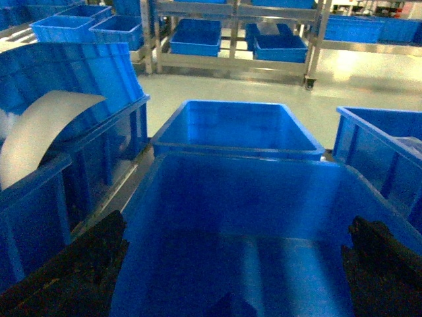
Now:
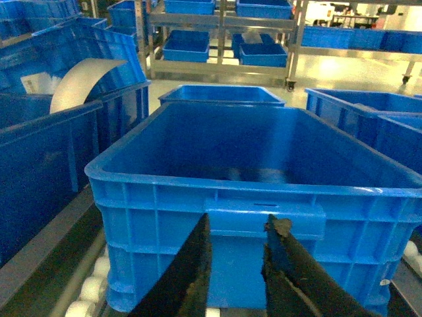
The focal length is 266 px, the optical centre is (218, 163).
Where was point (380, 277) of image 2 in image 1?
out of view
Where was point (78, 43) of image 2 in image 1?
[38, 71]
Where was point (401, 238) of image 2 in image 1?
out of view
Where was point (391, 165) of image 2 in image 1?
out of view
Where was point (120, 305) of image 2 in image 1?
out of view
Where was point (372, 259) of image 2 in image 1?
out of view
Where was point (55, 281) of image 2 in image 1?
out of view
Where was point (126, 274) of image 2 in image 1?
out of view
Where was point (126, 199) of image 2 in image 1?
out of view
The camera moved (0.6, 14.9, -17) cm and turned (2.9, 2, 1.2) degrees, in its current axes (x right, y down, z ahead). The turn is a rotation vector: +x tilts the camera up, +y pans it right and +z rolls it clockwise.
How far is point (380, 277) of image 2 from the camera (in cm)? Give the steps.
Same point in image 1: out of view, so can't triangulate
Depth: about 26.9 cm
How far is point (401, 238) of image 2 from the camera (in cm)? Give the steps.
Same point in image 1: out of view, so can't triangulate
Depth: about 24.8 cm
